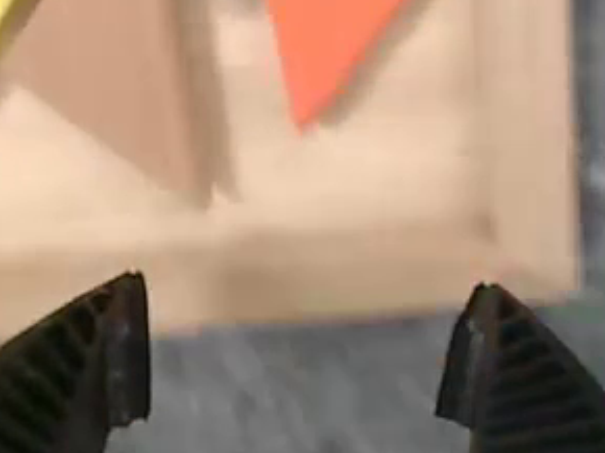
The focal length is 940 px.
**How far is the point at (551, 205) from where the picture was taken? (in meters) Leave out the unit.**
0.132

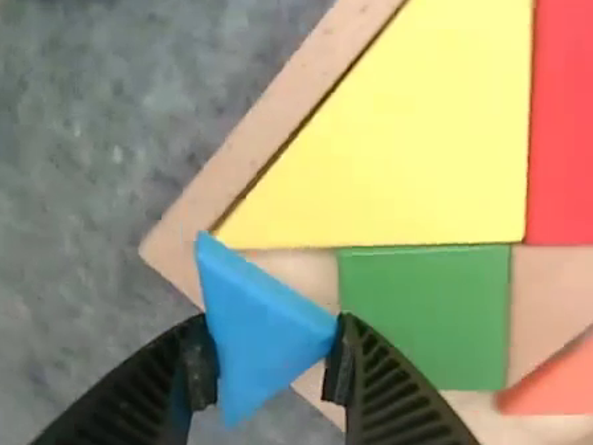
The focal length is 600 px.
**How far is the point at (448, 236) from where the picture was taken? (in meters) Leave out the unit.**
0.128

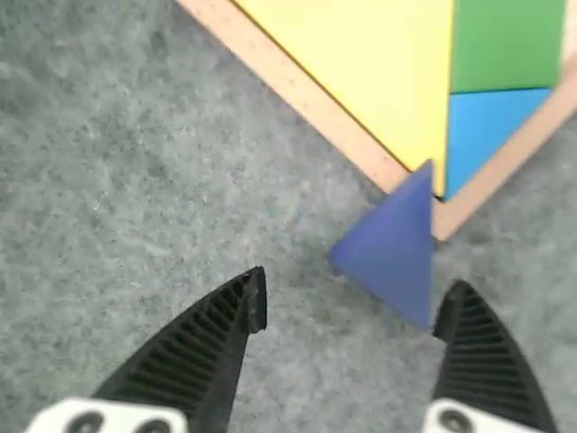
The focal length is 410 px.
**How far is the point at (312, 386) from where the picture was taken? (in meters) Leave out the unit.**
0.166

